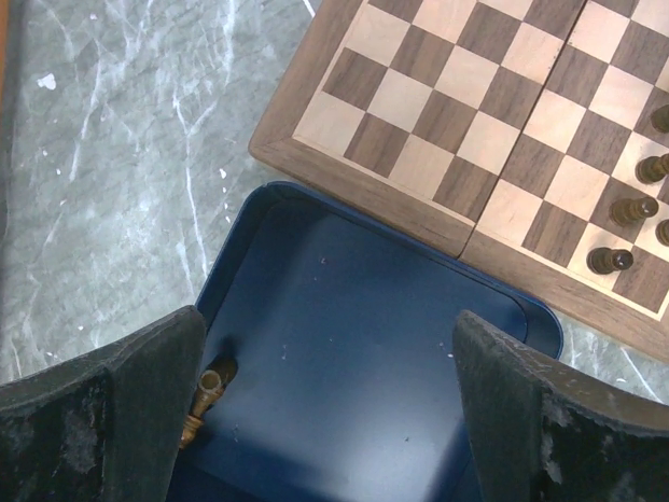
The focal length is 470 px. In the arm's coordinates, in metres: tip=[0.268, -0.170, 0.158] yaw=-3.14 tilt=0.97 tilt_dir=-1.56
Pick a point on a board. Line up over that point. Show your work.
Board: pixel (459, 110)
Going straight down, the gripper lands at: (339, 308)
Error right in the picture: about 0.071 m
Error up in the picture: about 0.120 m
Picture right, in the arm's axes = (cos(yaw), sin(yaw)) = (cos(-3.14), sin(-3.14)) = (-1.000, -0.002)
Picture up, in the arm's axes = (-sin(yaw), cos(yaw)) = (0.002, -1.000)
Move = error right * picture right + error up * picture up = 0.071 * (-1.000, -0.002) + 0.120 * (0.002, -1.000) = (-0.071, -0.120) m
Goal = tip + move = (0.268, -0.170) + (-0.071, -0.120) = (0.197, -0.290) m
Length of the move = sqrt((-0.071)^2 + (-0.120)^2) = 0.139 m
Lined up to begin with (within 0.02 m)? 0.139 >= 0.02, so no
